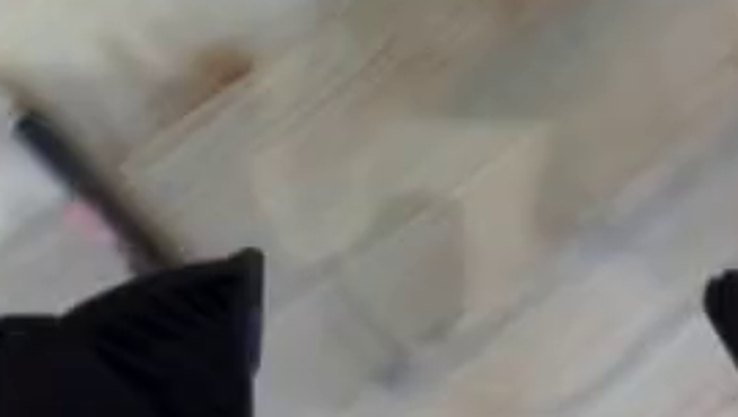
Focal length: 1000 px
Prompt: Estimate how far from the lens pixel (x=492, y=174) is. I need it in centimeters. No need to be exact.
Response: Pixel (x=492, y=174) sits about 45 cm away.

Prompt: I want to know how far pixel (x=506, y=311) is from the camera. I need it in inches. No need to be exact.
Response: 18 in.

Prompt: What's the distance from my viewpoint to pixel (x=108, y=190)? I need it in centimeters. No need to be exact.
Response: Its depth is about 40 cm.

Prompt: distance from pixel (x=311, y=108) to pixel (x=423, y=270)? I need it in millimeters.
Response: Just about 86 mm.

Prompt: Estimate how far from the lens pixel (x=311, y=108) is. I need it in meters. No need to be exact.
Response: Close to 0.42 m.

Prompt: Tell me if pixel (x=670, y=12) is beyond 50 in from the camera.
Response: no

